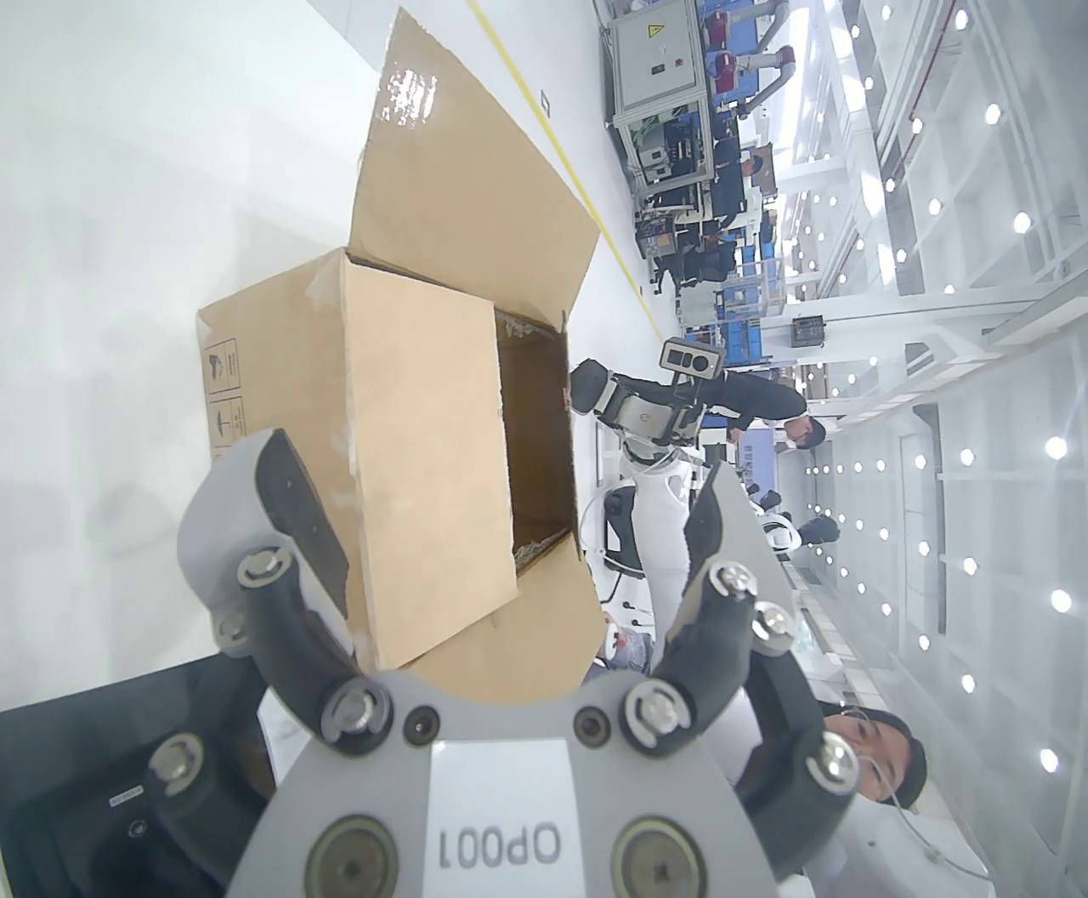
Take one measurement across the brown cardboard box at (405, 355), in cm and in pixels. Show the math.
Physical span ≈ 32.5 cm
Edges: (204, 358), (565, 354)
Apparent span = √((565 − 204)² + (358 − 354)²) = 361 px
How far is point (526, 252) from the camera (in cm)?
34.7
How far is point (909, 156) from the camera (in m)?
5.402
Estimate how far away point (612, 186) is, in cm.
392.8
